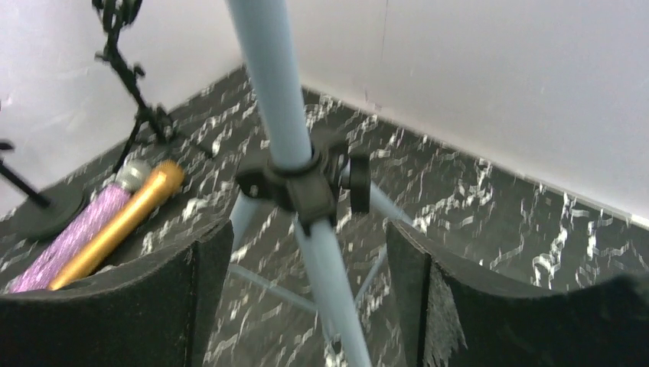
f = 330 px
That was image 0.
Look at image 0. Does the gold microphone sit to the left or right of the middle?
Left.
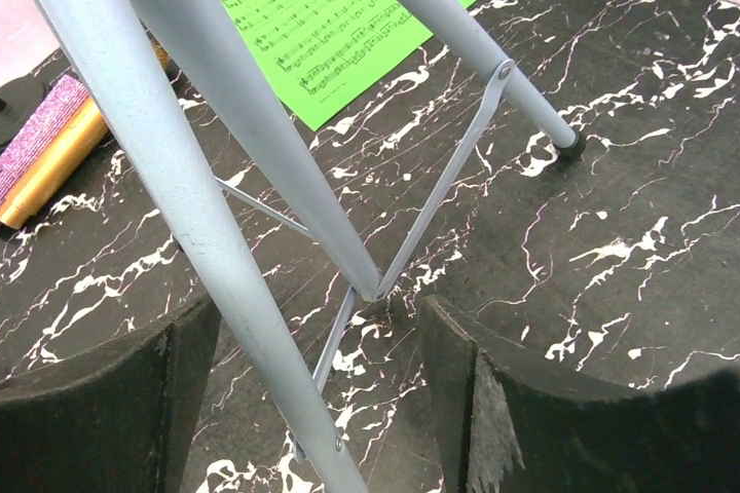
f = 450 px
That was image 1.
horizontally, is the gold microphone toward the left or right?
Left.
